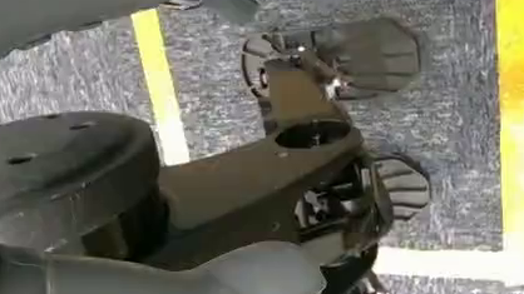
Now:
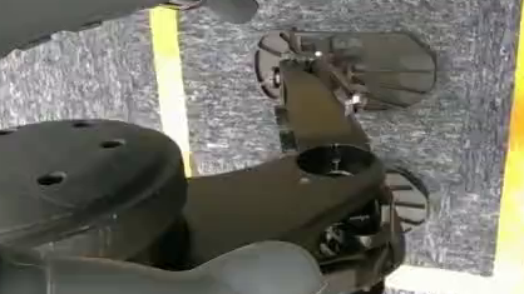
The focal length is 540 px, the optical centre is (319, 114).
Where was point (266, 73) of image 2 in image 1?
[253, 75]
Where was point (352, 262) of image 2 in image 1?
[337, 226]
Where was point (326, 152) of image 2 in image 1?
[306, 129]
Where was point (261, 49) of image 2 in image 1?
[246, 53]
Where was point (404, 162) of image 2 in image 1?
[400, 147]
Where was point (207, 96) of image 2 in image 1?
[201, 107]
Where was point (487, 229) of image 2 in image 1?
[491, 204]
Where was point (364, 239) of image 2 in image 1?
[347, 204]
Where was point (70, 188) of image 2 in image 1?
[39, 164]
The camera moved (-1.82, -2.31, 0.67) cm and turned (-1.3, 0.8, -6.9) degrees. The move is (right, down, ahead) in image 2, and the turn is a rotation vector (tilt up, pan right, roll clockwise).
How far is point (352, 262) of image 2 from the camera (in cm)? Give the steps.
Same point in image 1: (337, 226)
Lens distortion: small
With the camera's turn undone = (337, 226) rotated by (1.3, -0.8, 6.9) degrees = (317, 214)
Parallax in y = 214 - 262 = -48 px
Pixels from centre = 214 - 114 = 100 px
Depth = (focal length · move down - pixels from centre · move ahead) / parallax = (540 · (-2.31) - 100 · 0.67) / (-48) = (-1247.4 - 67) / (-48) = -1314.4 / (-48) = 27.4 cm
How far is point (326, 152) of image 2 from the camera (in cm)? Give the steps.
Same point in image 1: (306, 129)
Lens distortion: small
With the camera's turn undone = (306, 129) rotated by (1.3, -0.8, 6.9) degrees = (298, 115)
Parallax in y = 115 - 152 = -37 px
Pixels from centre = 115 - 114 = 1 px
Depth = (focal length · move down - pixels from centre · move ahead) / parallax = (540 · (-2.31) - 1 · 0.67) / (-37) = (-1247.4 - 0.67) / (-37) = -1248.07 / (-37) = 33.7 cm
